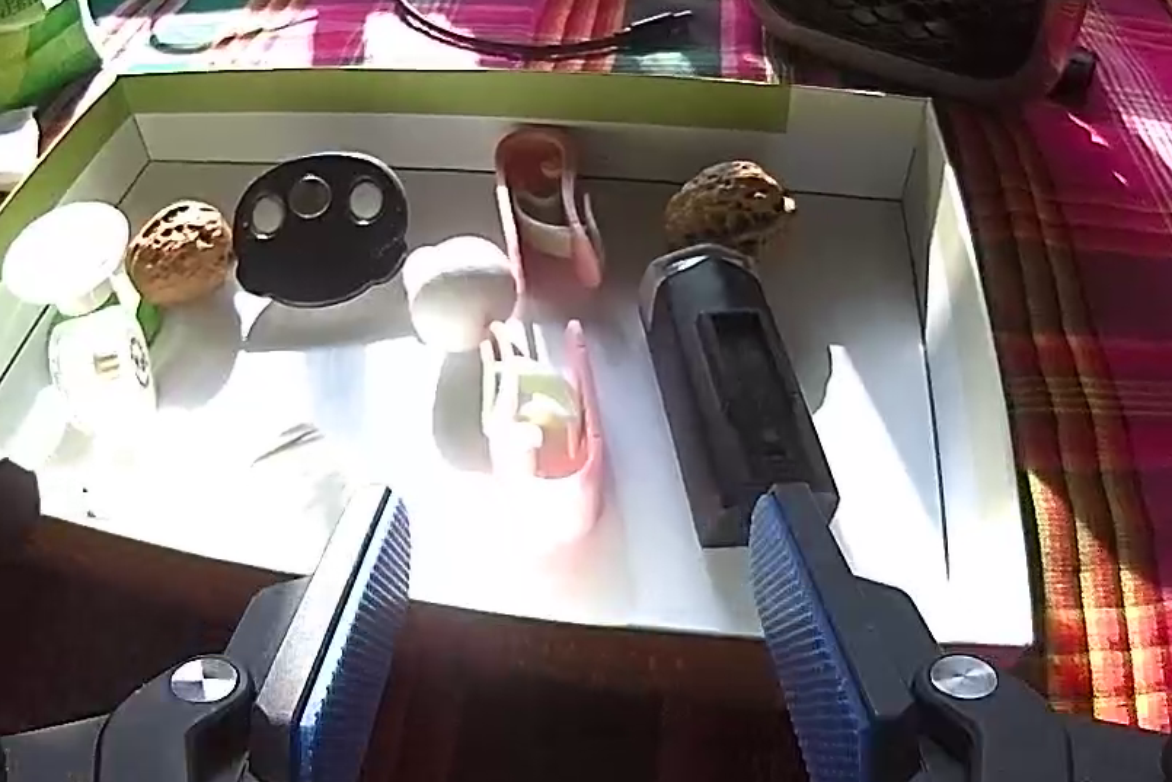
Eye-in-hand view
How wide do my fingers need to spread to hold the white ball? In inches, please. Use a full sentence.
The estimated width of the white ball is 1.0 inches.
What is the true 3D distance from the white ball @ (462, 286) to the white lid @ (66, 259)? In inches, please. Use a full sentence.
The segment joining the white ball @ (462, 286) and the white lid @ (66, 259) has a length of 3.9 inches.
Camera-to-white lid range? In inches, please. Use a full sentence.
The camera sees the white lid at a depth of 7.6 inches.
